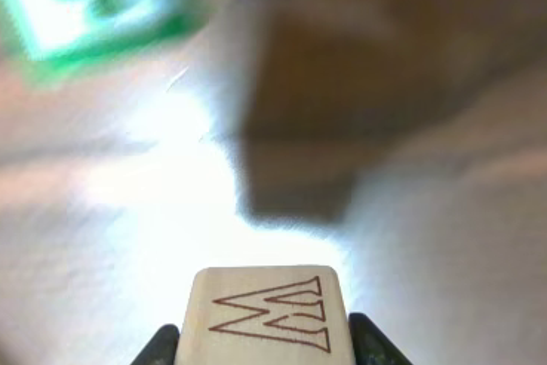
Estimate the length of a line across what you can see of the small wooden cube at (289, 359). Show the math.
True span ≈ 2.9 cm
Opposite edges: (177, 359), (353, 359)
Apparent span = 353 − 177 = 176 px
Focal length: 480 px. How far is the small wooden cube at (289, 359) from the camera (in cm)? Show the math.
Distance from the camera = focal length × true span / apparent span = 480 × 2.9 / 176 = 7.9 cm
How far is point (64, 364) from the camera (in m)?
0.174
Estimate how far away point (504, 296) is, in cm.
13.3
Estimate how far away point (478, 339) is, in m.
0.143
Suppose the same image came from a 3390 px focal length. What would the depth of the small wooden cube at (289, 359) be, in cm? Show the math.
Distance from the camera = focal length × true span / apparent span = 3390 × 2.9 / 176 = 55.9 cm
